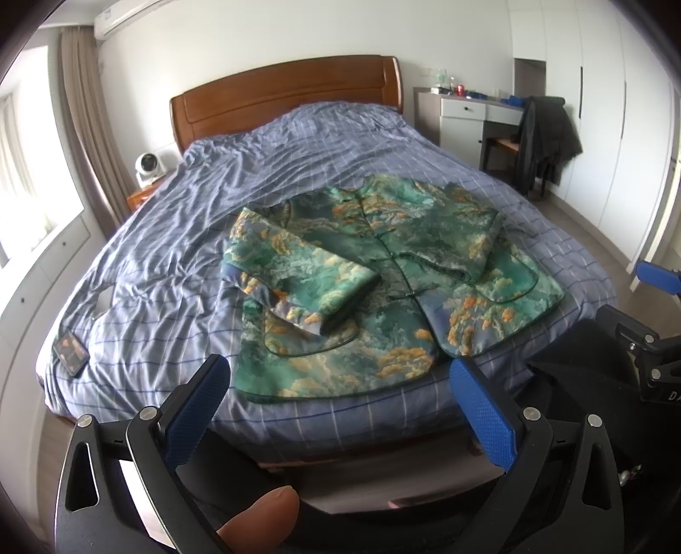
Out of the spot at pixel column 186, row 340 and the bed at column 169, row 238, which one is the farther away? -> the bed at column 169, row 238
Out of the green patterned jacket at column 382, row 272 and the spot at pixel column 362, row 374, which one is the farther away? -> the green patterned jacket at column 382, row 272
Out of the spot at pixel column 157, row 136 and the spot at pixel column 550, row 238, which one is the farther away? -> the spot at pixel column 157, row 136
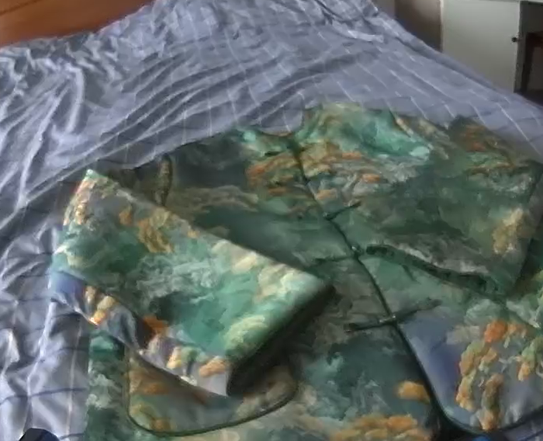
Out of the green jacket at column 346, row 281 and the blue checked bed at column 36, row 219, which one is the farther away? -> the blue checked bed
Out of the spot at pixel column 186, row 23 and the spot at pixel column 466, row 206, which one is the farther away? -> the spot at pixel column 186, row 23
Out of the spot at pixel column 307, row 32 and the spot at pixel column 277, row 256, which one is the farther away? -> the spot at pixel column 307, row 32
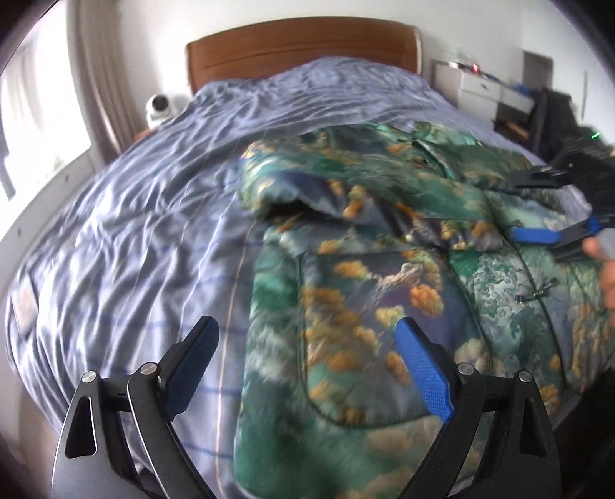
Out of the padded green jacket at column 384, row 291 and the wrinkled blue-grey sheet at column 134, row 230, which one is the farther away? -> the wrinkled blue-grey sheet
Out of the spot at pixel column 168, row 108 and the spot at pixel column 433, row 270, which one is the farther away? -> the spot at pixel column 168, row 108
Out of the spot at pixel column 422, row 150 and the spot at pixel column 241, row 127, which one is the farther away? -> the spot at pixel column 241, row 127
